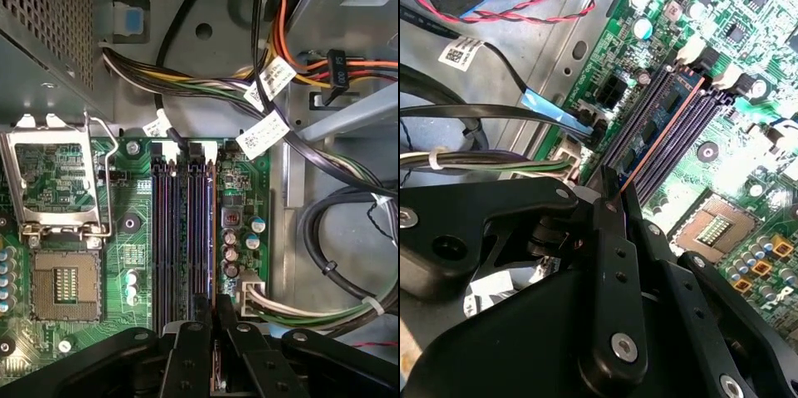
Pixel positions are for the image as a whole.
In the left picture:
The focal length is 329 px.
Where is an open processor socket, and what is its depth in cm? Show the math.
Position in the image: (65, 286)
Endpoints: (31, 286), (100, 286)
Apparent size = 100 - 31 = 69 px
Real size ≈ 4.0 cm
Depth = focal length × real size / apparent size = 329 × 4.0 / 69 = 19.1 cm
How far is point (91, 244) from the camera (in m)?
0.189
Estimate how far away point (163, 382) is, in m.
0.080
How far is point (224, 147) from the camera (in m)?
0.186
